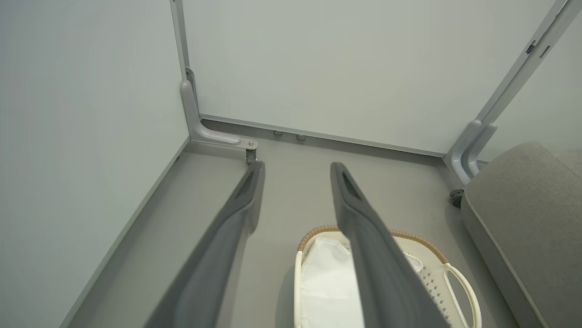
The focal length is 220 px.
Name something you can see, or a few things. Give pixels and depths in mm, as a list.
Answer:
- basket (436, 252): 425 mm
- seat (523, 204): 458 mm

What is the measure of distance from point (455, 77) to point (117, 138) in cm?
87.1

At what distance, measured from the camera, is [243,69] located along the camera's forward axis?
2.201ft

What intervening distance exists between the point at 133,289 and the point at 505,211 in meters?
0.84

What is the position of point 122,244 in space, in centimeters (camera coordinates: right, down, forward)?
(-39.1, 20.5, 49.5)

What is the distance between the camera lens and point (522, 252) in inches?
17.41

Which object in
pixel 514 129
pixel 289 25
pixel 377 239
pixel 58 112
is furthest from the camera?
pixel 514 129

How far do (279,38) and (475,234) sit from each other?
2.478ft

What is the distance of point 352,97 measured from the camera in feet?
2.33

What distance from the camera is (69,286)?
314 millimetres

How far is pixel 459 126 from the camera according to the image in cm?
75.6

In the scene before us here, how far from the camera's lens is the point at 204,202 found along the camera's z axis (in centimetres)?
61.4

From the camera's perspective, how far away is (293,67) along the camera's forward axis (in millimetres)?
660

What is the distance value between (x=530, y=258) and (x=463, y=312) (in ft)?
0.61

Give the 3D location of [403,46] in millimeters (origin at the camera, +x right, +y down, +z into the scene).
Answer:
(313, -306, 608)

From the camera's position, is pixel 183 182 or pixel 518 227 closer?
pixel 518 227

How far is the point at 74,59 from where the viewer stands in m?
0.27

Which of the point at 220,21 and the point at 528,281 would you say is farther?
the point at 220,21
